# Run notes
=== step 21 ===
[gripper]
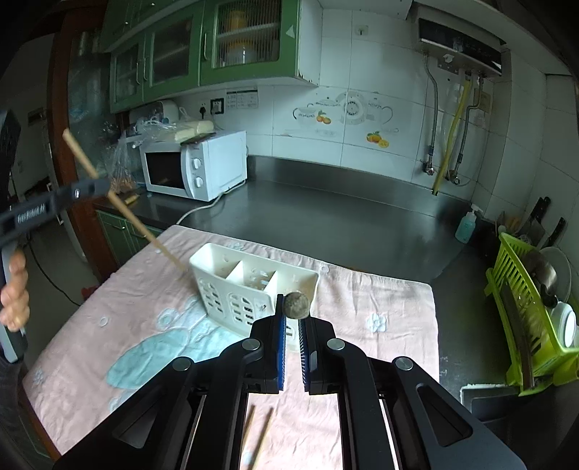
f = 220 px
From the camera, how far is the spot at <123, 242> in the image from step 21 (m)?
~0.949 metres
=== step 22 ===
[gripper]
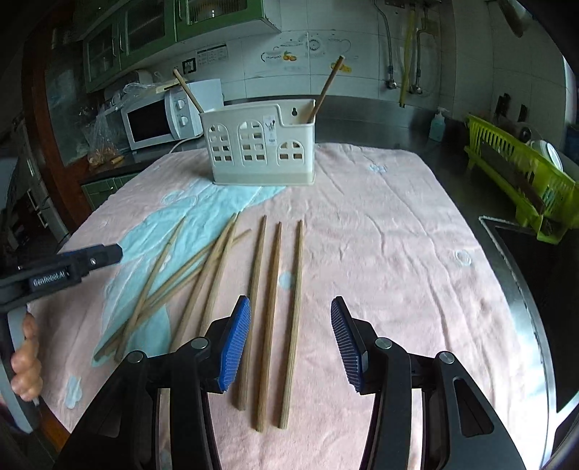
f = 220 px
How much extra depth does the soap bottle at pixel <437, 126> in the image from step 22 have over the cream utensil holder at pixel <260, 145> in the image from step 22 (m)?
~0.374 metres
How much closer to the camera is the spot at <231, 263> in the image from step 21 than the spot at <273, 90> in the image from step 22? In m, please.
0.547 metres
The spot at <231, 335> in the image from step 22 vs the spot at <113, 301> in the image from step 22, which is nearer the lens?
The spot at <231, 335> in the image from step 22
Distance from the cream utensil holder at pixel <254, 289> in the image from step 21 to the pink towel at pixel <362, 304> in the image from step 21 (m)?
~0.268 metres
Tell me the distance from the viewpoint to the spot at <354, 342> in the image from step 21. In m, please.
~0.371 metres
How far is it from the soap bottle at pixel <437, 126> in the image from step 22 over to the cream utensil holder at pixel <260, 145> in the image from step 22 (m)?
~0.865 metres
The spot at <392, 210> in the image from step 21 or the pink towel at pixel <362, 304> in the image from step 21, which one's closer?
The pink towel at pixel <362, 304> in the image from step 21
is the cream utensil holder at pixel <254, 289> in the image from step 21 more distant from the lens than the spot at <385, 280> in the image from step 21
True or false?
False
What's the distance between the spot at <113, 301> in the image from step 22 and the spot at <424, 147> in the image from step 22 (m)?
~0.916 metres
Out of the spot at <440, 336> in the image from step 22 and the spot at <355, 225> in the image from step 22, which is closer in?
The spot at <440, 336> in the image from step 22
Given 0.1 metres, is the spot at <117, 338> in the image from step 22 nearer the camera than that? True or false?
False
